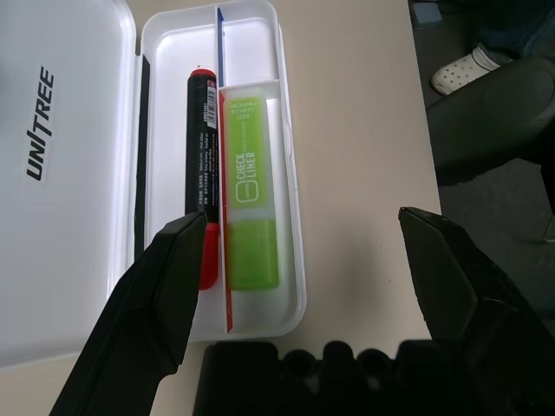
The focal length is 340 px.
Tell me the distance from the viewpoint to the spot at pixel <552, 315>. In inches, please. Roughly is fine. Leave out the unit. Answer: 31
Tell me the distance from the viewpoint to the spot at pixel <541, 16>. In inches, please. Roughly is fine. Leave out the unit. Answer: 31
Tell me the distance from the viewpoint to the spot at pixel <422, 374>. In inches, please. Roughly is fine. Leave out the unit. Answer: 2
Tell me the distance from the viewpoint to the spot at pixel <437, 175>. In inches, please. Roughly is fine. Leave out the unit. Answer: 15
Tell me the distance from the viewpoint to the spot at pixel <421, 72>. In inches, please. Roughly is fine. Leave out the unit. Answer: 40
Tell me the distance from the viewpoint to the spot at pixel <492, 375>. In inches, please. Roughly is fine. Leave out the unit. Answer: 3
